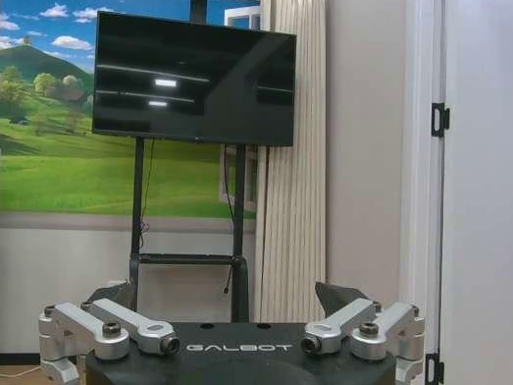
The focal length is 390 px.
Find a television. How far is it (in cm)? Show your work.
Position in the image: (192, 77)
Edges: (94, 72), (294, 88)
Apparent span = sqrt((294 - 94)^2 + (88 - 72)^2) = 201 px
Physical span: about 94.4 cm
Distance from the camera = focal length * physical span / apparent span = 390 * 94.4 / 201 = 183.2 cm
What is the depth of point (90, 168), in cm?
196.0
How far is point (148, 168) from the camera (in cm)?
199.7
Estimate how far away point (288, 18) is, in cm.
197.8
